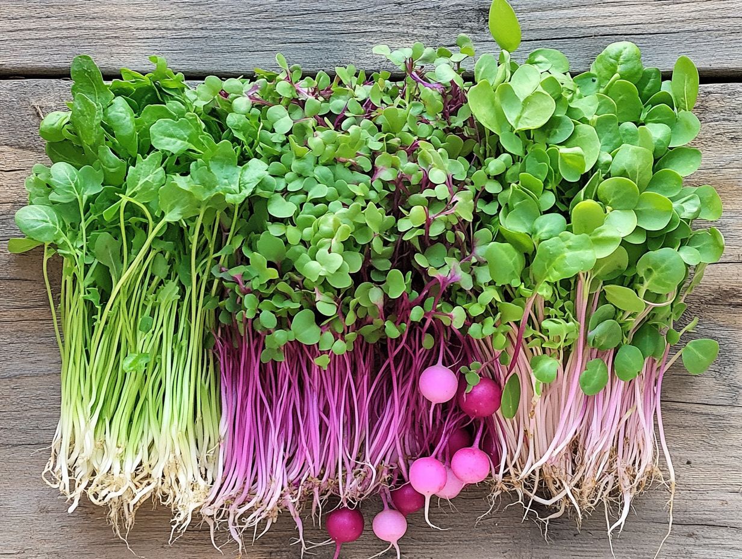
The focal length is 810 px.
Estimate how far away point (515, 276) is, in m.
0.24
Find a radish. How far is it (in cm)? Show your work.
Position in the image: (427, 480)
Edges: (427, 456), (431, 527)
Span in the image = √((431 − 427)² + (527 − 456)²) = 71 px
Actual span ≈ 2.2 cm
Depth = focal length × actual span / span in the image = 810 × 2.2 / 71 = 25.1 cm
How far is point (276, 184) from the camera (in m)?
0.25
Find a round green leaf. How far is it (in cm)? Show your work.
Position in the image: (661, 270)
Edges: (636, 271), (685, 268)
Span in the image = √((685 − 636)² + (271 − 268)²) = 49 px
Actual span ≈ 1.4 cm
Depth = focal length × actual span / span in the image = 810 × 1.4 / 49 = 23.1 cm
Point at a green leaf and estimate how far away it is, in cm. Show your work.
Position in the image: (562, 257)
Edges: (531, 270), (592, 246)
Span in the image = √((592 − 531)² + (270 − 246)²) = 66 px
Actual span ≈ 1.9 cm
Depth = focal length × actual span / span in the image = 810 × 1.9 / 66 = 23.3 cm
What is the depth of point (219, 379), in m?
0.28
